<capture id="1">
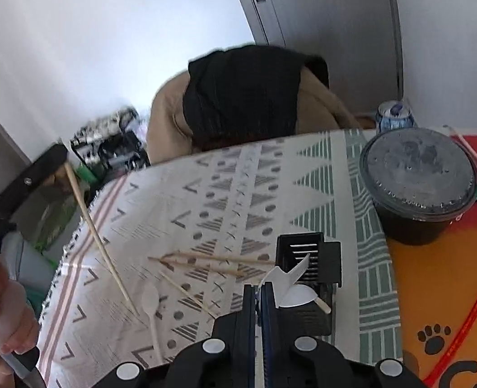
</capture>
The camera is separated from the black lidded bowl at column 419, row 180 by 28.3 cm.
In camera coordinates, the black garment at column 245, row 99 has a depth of 60.7 cm.
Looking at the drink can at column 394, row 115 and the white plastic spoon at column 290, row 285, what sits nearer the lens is the white plastic spoon.
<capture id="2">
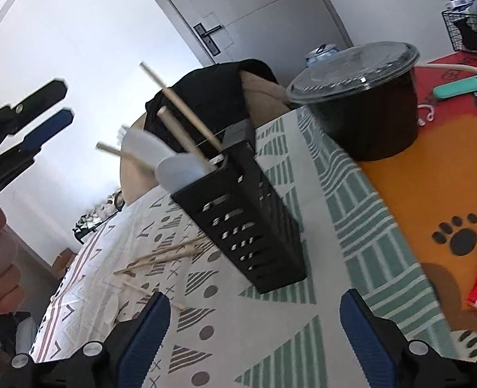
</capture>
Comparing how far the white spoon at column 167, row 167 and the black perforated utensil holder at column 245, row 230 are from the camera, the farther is the black perforated utensil holder.
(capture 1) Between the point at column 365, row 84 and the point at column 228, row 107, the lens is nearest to the point at column 228, row 107.
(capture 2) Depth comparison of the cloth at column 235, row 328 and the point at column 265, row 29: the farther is the point at column 265, row 29.
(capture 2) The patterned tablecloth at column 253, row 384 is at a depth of 16.8 cm.
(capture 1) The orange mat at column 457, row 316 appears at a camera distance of 24.4 cm.
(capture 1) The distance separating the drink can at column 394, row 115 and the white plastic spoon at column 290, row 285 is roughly 31.6 cm.
